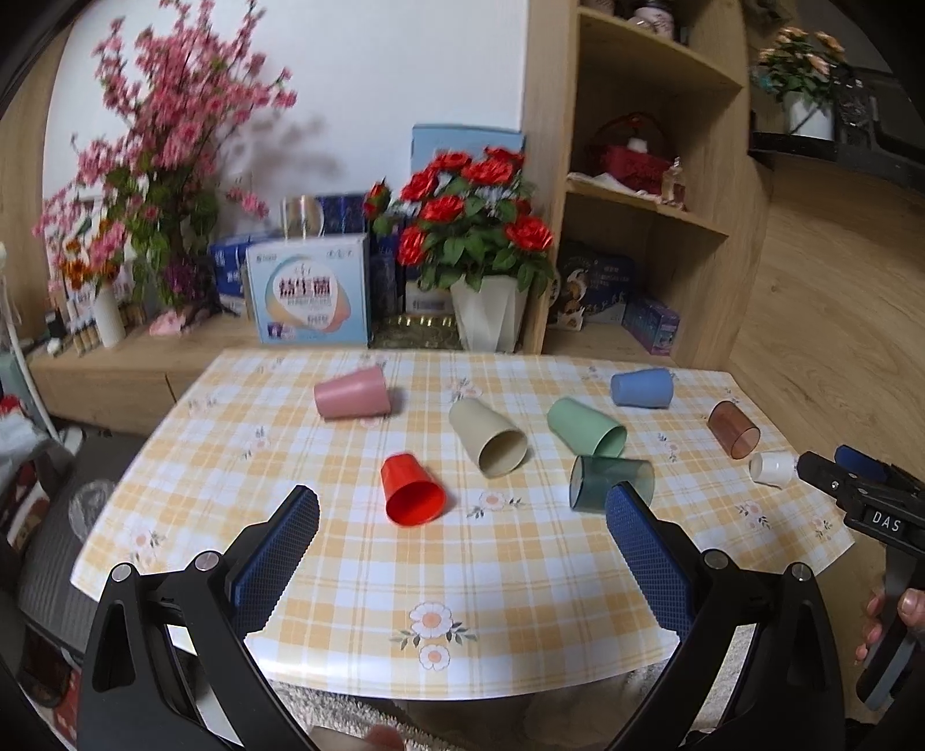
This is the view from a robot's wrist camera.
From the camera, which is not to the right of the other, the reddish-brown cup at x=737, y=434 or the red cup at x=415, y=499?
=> the red cup
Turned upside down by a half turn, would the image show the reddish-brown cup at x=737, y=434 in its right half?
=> no
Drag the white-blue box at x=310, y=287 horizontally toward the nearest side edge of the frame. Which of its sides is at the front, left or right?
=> left
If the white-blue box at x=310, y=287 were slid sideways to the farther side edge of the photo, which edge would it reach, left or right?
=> right
